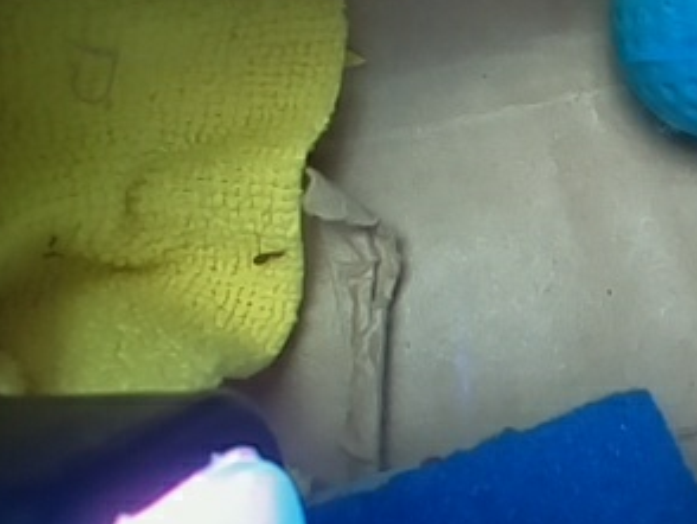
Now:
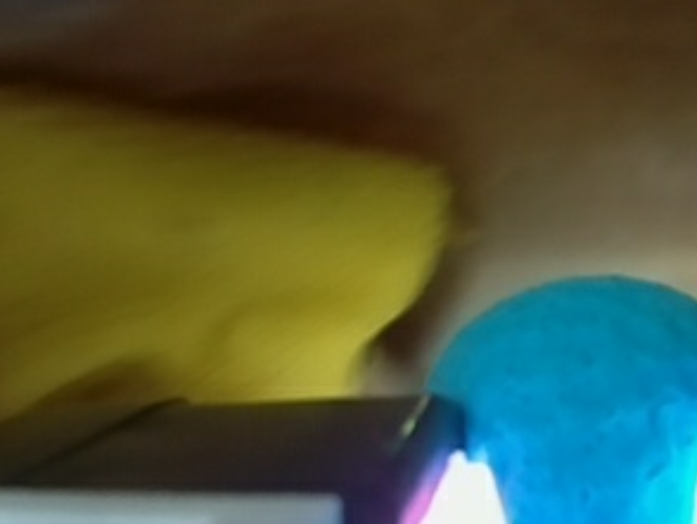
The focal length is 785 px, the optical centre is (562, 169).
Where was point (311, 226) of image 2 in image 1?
[219, 56]
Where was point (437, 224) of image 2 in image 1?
[343, 46]
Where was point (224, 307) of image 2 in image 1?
[134, 164]
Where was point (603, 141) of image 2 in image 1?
out of view
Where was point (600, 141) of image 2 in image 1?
out of view
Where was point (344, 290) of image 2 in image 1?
[260, 121]
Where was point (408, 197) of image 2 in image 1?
[309, 15]
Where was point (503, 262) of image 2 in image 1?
[395, 78]
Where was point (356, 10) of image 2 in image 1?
out of view
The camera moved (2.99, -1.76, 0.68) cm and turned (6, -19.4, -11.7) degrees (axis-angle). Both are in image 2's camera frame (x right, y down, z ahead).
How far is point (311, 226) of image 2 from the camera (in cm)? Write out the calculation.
In image 1: (219, 56)
Lens distortion: small
Without the rotation = (219, 56) rotated by (-6, 19.4, 11.7) degrees = (524, 109)
Shift in x = 524 - 311 = 213 px
Pixels from centre = 524 - 562 = -38 px
Depth = (focal length * move right - pixels from centre * move ahead) / shift = (785 * 2.99 - (-38) * 0.68) / 213 = (2347.15 - (-25.84)) / 213 = 2372.99 / 213 = 11.1 cm
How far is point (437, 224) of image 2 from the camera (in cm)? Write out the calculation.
In image 1: (343, 46)
Lens distortion: small
Without the rotation = (343, 46) rotated by (-6, 19.4, 11.7) degrees = (634, 118)
Shift in x = 634 - 437 = 197 px
Pixels from centre = 634 - 562 = 72 px
Depth = (focal length * move right - pixels from centre * move ahead) / shift = (785 * 2.99 - 72 * 0.68) / 197 = (2347.15 - 48.96) / 197 = 2298.19 / 197 = 11.7 cm
